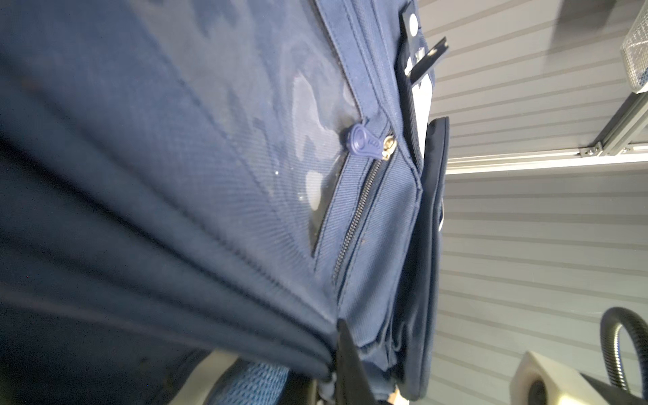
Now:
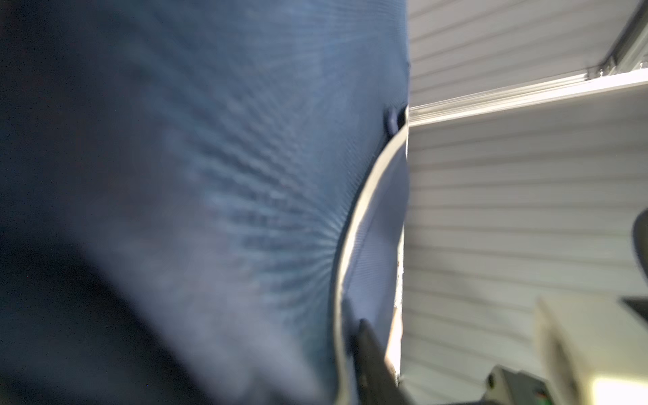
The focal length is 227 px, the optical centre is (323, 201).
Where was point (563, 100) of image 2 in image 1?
[559, 171]
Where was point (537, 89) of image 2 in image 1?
[537, 159]
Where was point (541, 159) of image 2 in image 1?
[540, 220]
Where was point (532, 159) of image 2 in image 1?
[532, 219]
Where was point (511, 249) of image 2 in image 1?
[513, 299]
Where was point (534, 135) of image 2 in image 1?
[534, 198]
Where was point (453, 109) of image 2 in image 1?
[462, 166]
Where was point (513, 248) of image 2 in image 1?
[515, 298]
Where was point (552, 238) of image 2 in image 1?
[549, 292]
